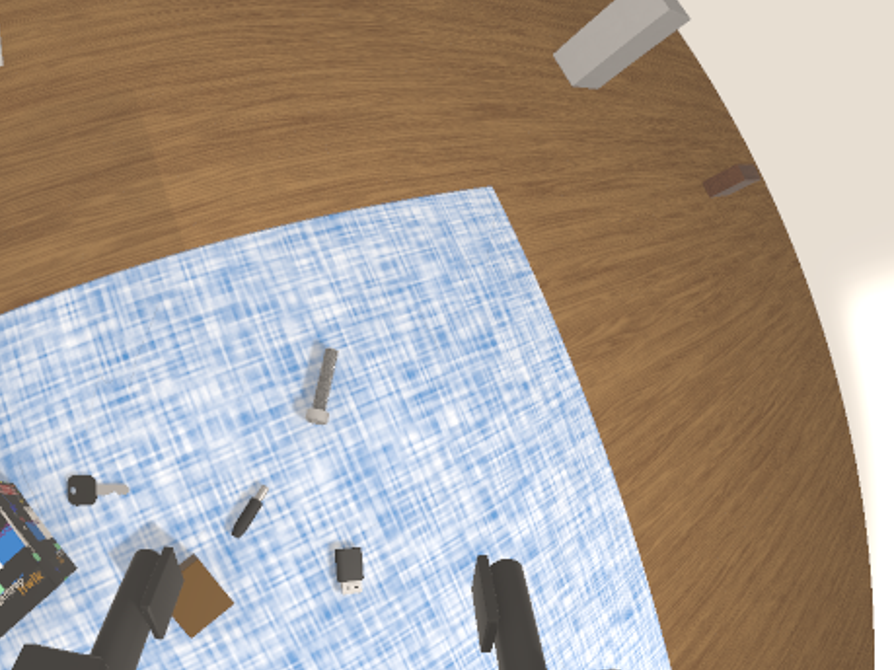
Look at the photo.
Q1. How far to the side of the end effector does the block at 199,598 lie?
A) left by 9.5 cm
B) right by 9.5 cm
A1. A)

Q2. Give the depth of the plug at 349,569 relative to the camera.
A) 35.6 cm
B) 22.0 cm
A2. A)

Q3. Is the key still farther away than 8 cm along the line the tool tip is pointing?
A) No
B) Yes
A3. B)

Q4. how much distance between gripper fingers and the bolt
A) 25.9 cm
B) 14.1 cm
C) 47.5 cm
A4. A)

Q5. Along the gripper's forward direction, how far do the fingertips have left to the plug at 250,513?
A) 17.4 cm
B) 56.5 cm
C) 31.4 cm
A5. A)

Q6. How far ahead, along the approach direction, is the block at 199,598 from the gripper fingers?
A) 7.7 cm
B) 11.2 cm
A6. B)

